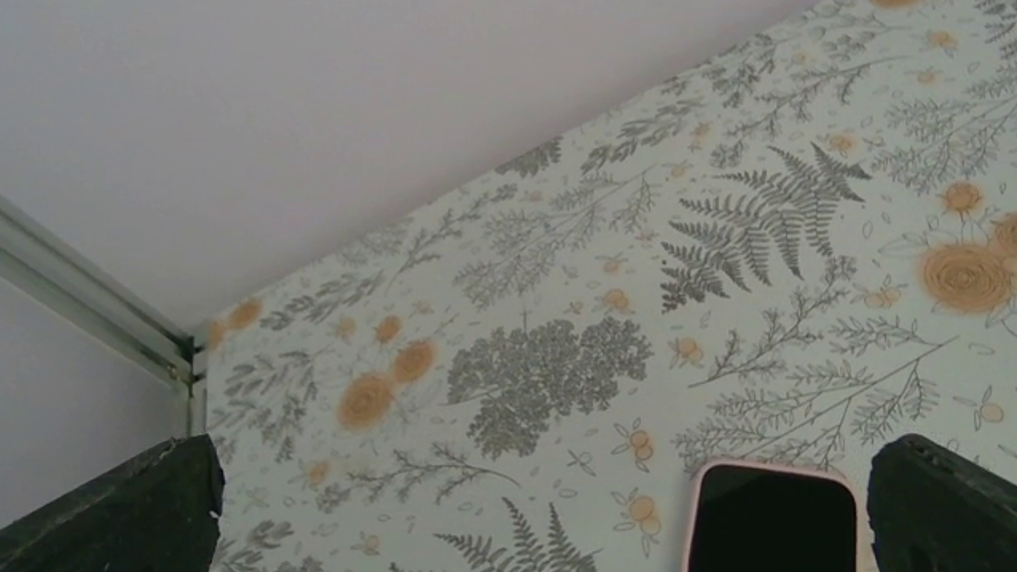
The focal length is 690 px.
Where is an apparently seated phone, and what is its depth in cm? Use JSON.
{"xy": [772, 542], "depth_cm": 30.9}
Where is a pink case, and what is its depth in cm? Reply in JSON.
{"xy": [721, 462], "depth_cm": 35.0}
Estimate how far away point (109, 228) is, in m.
0.500
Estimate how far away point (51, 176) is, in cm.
46.0
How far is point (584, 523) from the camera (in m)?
0.355
